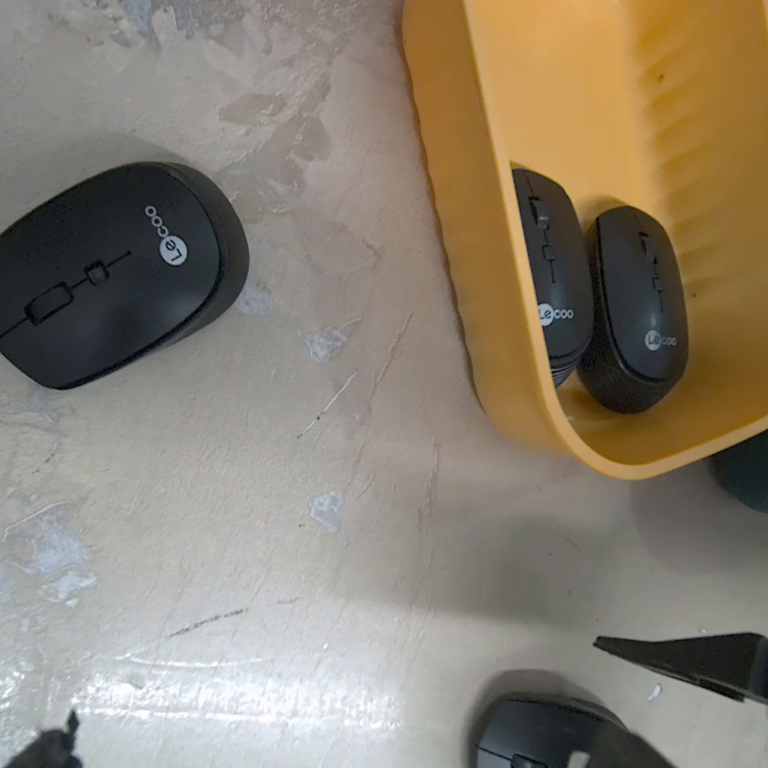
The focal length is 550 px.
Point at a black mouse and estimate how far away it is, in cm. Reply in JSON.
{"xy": [637, 357], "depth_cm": 26.5}
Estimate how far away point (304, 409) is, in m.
0.242
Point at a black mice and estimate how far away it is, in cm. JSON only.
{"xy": [118, 268], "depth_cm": 18.9}
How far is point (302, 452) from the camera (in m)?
0.242
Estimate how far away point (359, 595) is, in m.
0.251
